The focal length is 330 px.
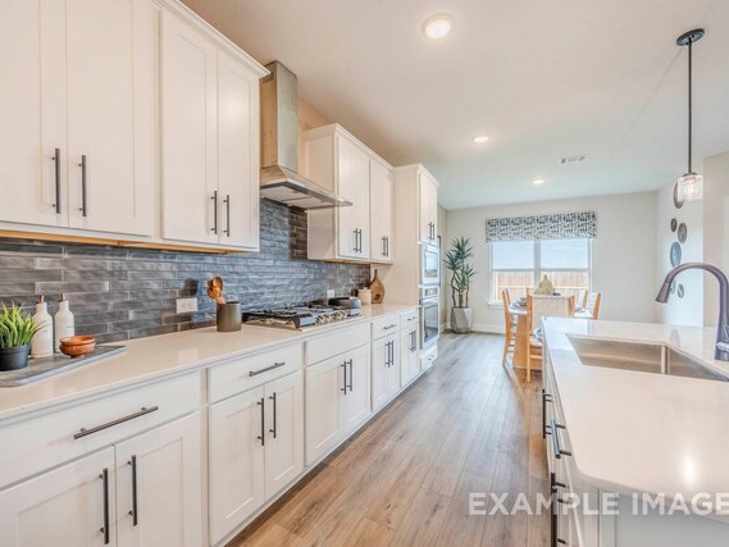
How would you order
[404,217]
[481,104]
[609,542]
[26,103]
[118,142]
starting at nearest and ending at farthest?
[609,542]
[26,103]
[118,142]
[481,104]
[404,217]

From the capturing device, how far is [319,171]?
2.79 meters

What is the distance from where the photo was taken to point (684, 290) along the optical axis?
4923 millimetres

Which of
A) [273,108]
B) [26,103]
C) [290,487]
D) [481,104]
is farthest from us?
[481,104]

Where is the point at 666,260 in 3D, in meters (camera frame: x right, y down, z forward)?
(4.85, -0.21, 5.43)

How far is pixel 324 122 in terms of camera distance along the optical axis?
10.2 ft

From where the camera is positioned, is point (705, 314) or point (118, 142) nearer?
point (118, 142)

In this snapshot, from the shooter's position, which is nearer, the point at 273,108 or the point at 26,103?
the point at 26,103

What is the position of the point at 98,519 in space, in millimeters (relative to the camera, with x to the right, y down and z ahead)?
(-821, 756, 984)

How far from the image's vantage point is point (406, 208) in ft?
12.5

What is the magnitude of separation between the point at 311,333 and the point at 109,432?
40.9 inches

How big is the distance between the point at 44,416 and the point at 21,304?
657 mm

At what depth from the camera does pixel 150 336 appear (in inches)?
65.9

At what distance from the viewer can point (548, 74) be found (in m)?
2.45

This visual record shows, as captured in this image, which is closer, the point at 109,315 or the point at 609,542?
the point at 609,542

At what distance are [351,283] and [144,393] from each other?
2.67 m

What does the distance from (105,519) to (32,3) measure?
1.70 metres

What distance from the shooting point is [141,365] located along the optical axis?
3.85 ft

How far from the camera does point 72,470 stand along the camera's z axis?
3.04ft

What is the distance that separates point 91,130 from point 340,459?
7.15ft

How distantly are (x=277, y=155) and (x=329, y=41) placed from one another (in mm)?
779

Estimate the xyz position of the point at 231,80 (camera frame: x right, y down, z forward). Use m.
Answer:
(-0.75, -1.08, 1.81)

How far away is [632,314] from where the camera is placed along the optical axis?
240 inches
